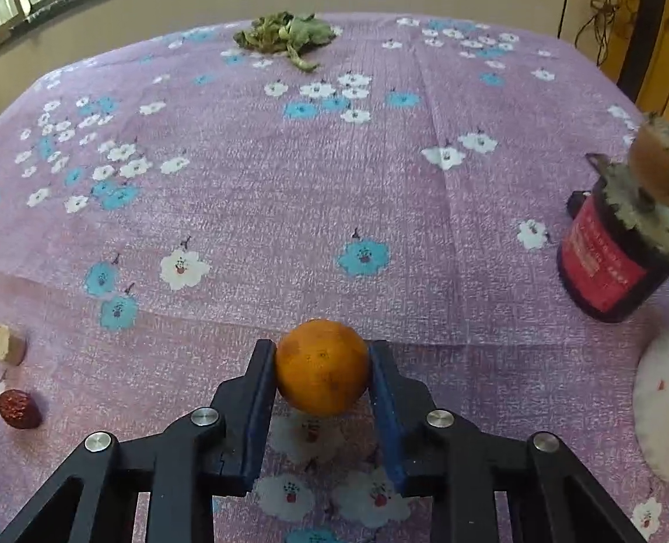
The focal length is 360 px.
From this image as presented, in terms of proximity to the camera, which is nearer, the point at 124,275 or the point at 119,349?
the point at 119,349

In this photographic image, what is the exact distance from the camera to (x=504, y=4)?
781 mm

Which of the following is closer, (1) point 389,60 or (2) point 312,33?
(1) point 389,60

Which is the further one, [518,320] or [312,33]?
[312,33]

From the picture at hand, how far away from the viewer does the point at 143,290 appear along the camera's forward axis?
0.158 m

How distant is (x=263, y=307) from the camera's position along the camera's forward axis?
152mm

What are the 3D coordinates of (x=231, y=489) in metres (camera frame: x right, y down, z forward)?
(-0.021, 0.046, 0.063)

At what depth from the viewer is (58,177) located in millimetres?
225

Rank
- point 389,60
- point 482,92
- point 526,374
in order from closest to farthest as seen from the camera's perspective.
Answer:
point 526,374
point 482,92
point 389,60

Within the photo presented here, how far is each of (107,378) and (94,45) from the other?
4.520ft

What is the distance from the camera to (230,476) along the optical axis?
0.203ft

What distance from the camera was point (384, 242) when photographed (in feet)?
0.557

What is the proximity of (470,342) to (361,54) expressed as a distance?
0.957 feet

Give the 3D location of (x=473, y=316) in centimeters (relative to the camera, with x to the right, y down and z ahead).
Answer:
(6.0, 1.9, 14.5)

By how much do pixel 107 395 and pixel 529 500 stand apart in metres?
0.157

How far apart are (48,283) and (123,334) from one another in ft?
0.245

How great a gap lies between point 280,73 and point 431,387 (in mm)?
282

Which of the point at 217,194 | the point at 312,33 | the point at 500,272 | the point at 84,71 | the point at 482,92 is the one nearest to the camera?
the point at 500,272

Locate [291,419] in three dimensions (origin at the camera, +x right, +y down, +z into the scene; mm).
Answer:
(-16, 55, 125)

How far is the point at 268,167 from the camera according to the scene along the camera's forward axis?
206 mm

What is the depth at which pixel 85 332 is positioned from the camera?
0.473ft

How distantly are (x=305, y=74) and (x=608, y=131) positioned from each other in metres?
0.273

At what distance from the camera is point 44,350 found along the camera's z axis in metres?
0.137
